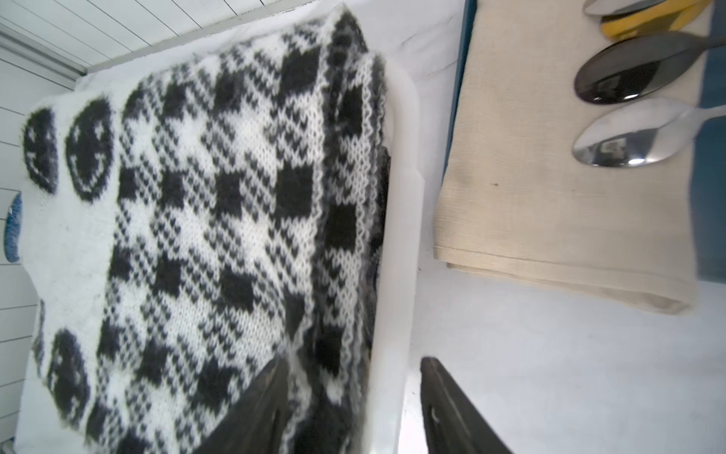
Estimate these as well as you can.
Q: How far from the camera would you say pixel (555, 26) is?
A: 18.3 centimeters
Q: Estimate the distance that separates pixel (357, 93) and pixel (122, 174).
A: 15.0 centimeters
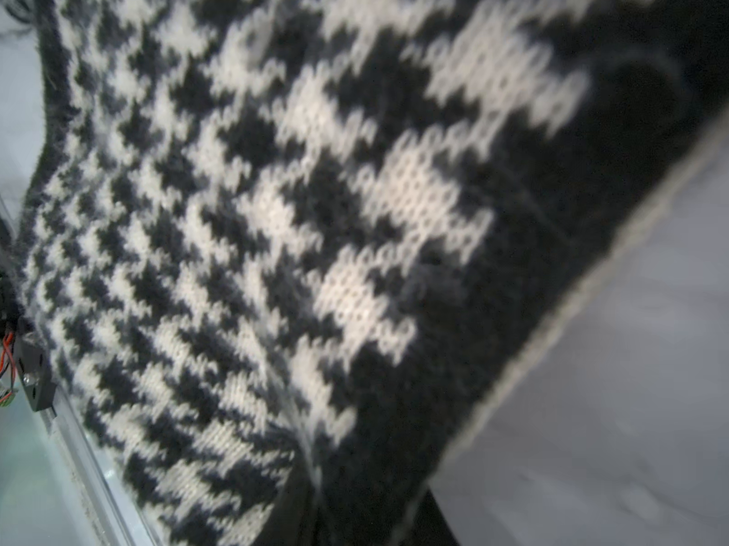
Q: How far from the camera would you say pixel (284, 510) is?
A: 6.4 centimeters
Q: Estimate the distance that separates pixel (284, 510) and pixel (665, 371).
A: 8.8 centimeters
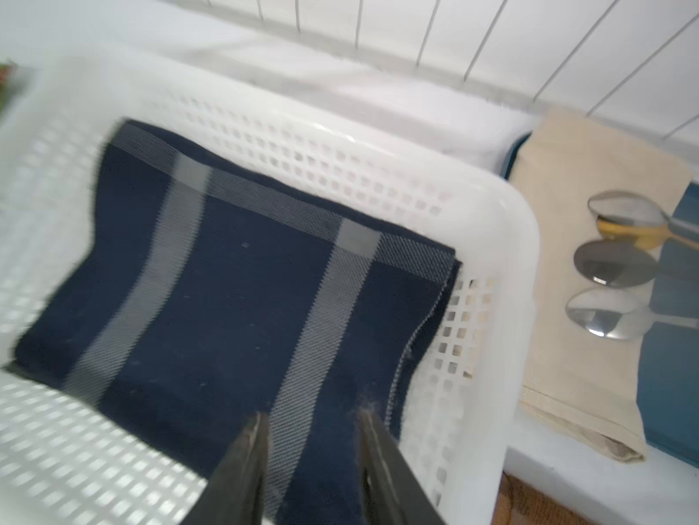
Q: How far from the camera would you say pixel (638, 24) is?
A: 27.6 centimeters
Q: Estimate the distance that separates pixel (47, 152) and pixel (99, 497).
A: 22.5 centimeters
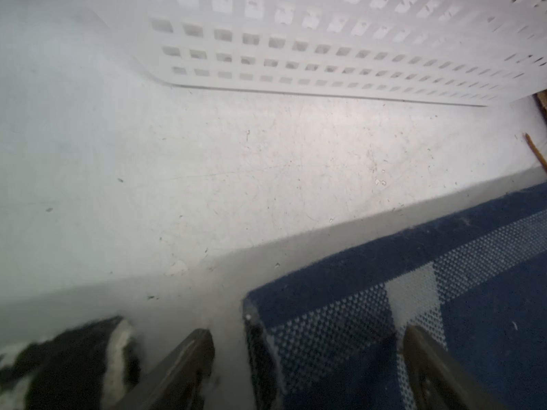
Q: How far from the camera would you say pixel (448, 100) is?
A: 15.8 centimeters
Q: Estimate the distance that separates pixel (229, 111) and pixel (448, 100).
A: 15.8 centimeters
